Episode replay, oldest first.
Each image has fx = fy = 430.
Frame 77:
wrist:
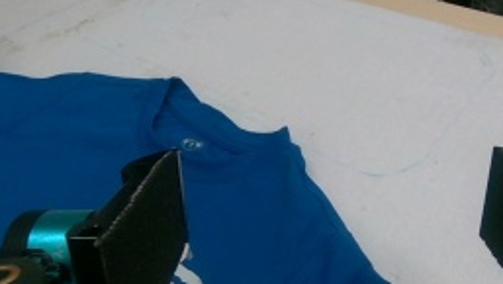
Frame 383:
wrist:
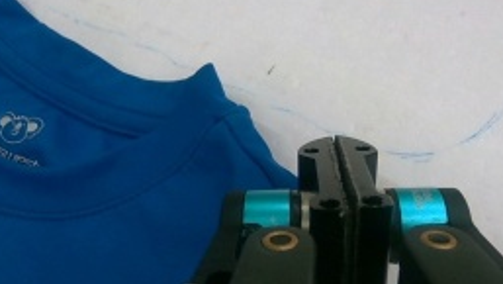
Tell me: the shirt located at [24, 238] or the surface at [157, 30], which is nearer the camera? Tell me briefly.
That would be the shirt located at [24, 238].
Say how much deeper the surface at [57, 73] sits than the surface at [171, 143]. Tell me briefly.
33 mm more distance.
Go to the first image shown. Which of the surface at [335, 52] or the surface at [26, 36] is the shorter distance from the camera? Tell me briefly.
The surface at [335, 52].
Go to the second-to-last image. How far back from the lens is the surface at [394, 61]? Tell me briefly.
Somewhere near 355 mm.
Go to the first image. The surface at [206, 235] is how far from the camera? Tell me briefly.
Looks like 248 mm.
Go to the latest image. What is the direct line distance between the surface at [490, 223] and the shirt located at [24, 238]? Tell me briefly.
133 mm or so.
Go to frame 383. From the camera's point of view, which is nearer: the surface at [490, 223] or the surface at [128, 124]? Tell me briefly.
The surface at [490, 223] is closest.
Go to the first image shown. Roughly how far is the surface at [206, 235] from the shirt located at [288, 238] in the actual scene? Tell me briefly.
Roughly 49 mm in a straight line.
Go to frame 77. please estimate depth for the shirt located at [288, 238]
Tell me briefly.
About 234 mm.
